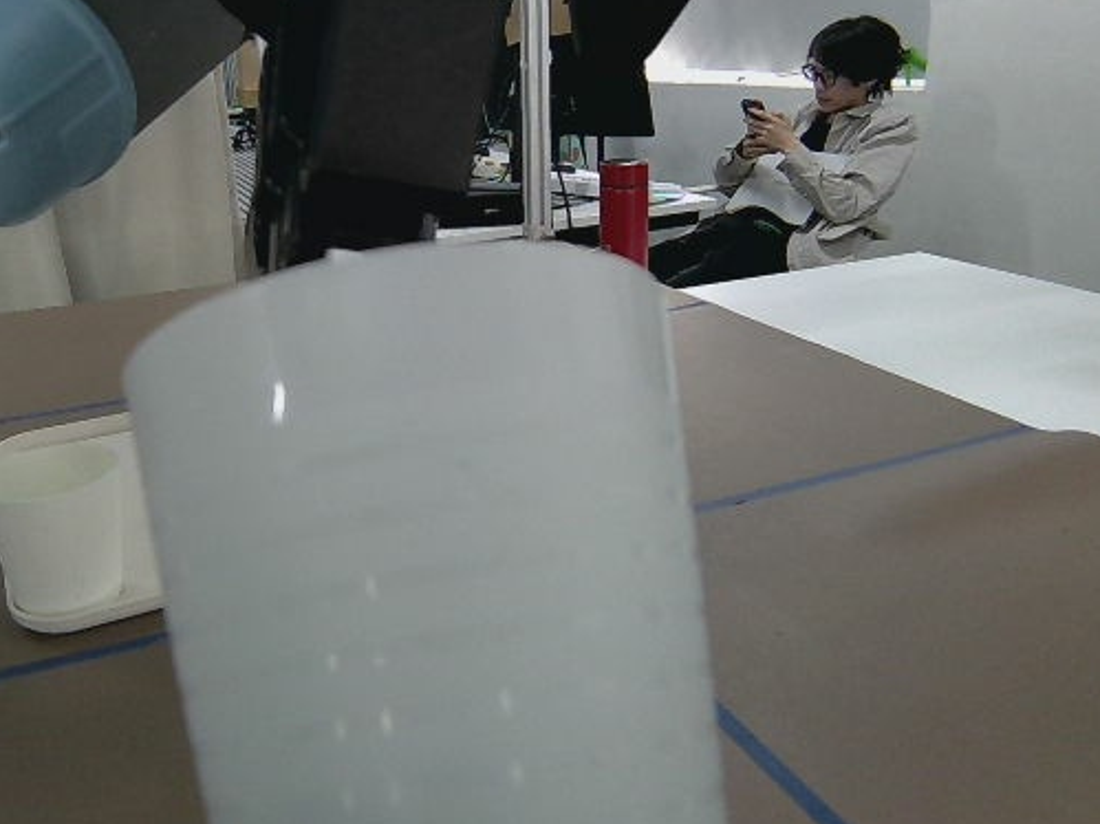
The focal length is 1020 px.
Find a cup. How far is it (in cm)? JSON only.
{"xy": [441, 584], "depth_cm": 13.2}
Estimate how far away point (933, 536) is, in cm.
61.0
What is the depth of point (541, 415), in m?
0.128
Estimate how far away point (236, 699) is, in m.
0.142
